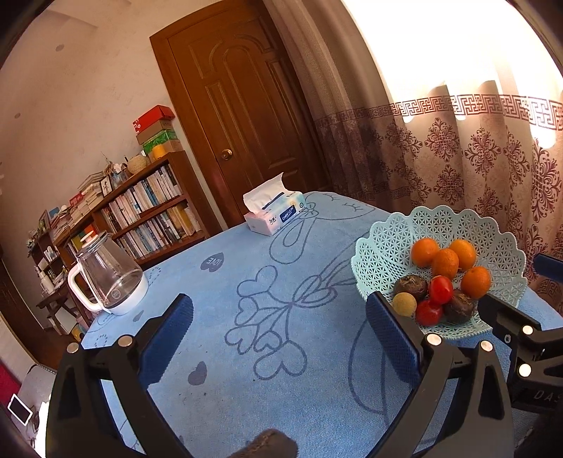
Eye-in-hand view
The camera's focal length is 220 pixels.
Query: What's the spatial distance between the tissue box at (274, 211) and the bookshelf at (140, 215)?
(A) 122 cm
(B) 181 cm
Result: (A)
Query: Which one is more in the foreground, the tissue box at (274, 211) or the table at (281, 369)?
(A) the tissue box
(B) the table
Result: (B)
Query: Tell me the distance from the camera to the bookshelf at (140, 215).
(A) 554 cm
(B) 126 cm
(C) 264 cm
Result: (B)
Query: The spot at pixel (224, 397) or the spot at pixel (298, 155), which one's closer?
(A) the spot at pixel (298, 155)
(B) the spot at pixel (224, 397)
Result: (B)
Query: Compare the depth of the spot at pixel (197, 127) and the spot at pixel (332, 281); which is closer to the camera?
(A) the spot at pixel (332, 281)
(B) the spot at pixel (197, 127)
Result: (A)
Query: Which is farther out, the spot at pixel (306, 325) or the spot at pixel (347, 280)?
(A) the spot at pixel (306, 325)
(B) the spot at pixel (347, 280)
Result: (B)
Query: Camera-to-spot at pixel (323, 96) range?
(A) 137 cm
(B) 86 cm
Result: (B)
